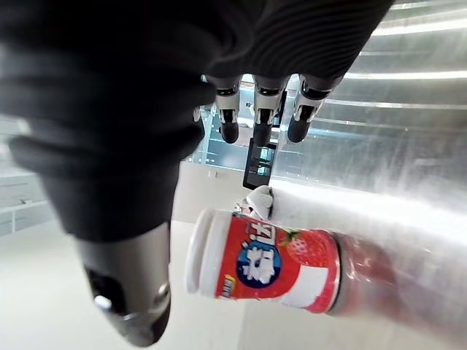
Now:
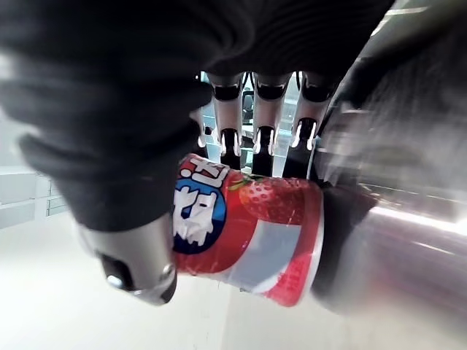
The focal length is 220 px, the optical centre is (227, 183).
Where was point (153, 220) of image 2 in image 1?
on the gripper
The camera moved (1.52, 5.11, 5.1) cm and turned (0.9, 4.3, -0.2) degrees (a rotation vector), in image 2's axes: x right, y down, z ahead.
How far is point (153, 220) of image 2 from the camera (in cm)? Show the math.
In image 1: it moves with the camera, so can't triangulate
Depth by eye ≈ 7.0 cm
